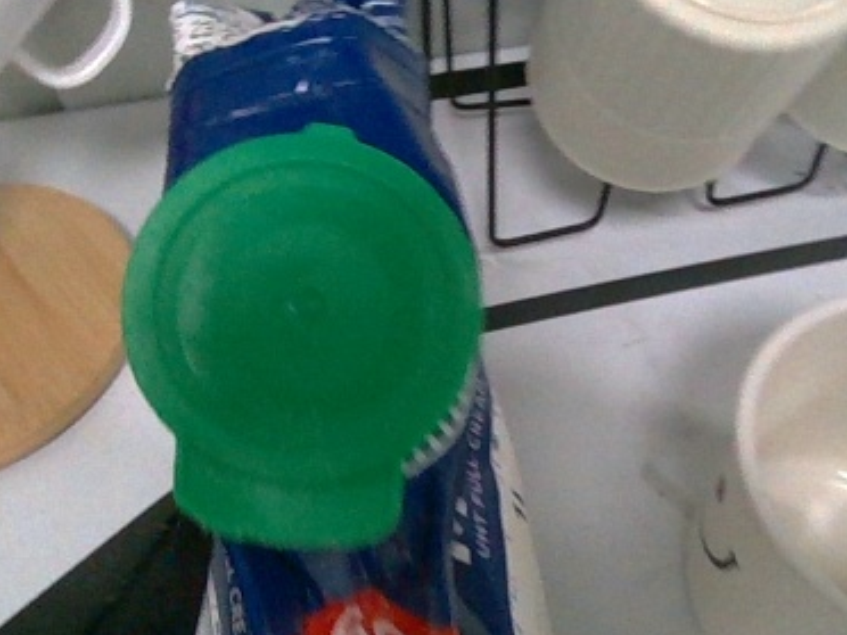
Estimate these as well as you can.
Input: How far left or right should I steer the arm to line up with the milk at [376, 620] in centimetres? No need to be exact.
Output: left 2 centimeters
